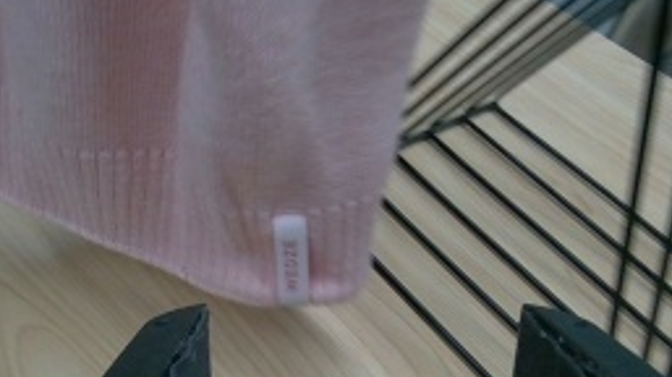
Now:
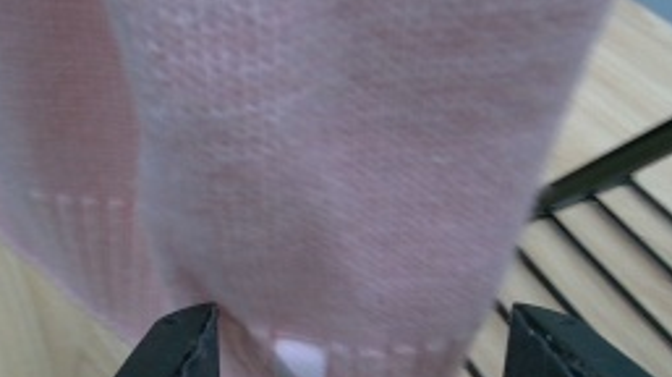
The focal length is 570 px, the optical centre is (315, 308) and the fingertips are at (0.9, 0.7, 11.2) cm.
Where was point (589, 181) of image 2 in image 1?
[459, 106]
